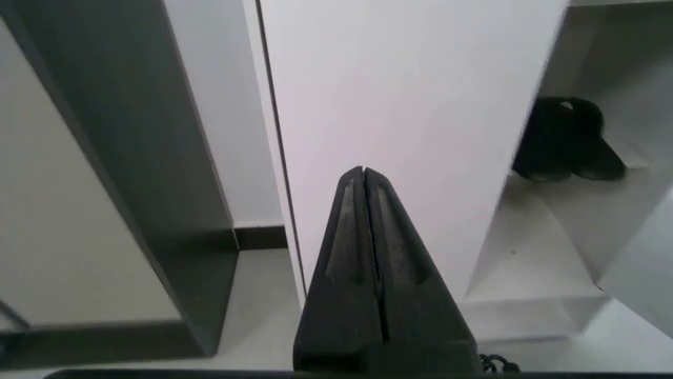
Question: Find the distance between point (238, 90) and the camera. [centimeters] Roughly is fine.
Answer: 59cm

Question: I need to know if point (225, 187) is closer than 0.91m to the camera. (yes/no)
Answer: Yes

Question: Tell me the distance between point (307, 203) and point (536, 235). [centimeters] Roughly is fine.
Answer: 46cm

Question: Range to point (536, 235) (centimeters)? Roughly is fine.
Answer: 63cm

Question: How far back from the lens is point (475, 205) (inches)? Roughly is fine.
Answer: 16in

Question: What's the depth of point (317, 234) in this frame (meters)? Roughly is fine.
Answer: 0.43m

